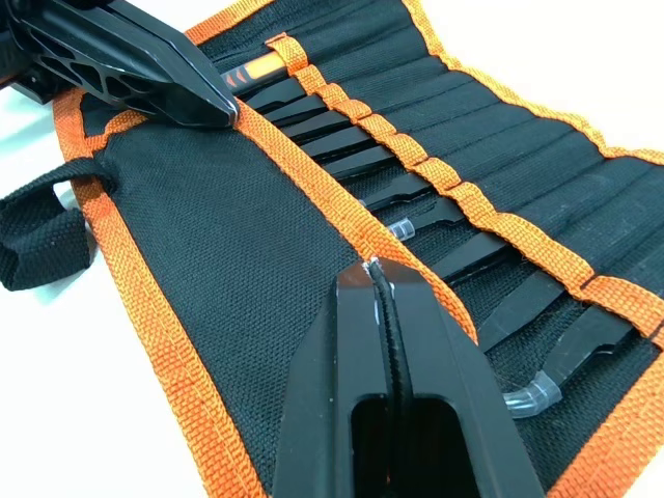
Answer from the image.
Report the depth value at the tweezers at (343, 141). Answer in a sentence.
That's 14.6 centimetres.
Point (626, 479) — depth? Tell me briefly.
7.4 centimetres.
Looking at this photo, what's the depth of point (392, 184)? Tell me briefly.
Estimated at 13.3 centimetres.
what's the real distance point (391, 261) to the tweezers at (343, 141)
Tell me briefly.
Around 6.6 centimetres.
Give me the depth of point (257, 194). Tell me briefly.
13.1 centimetres or so.
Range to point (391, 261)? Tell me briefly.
9.5 centimetres, roughly.
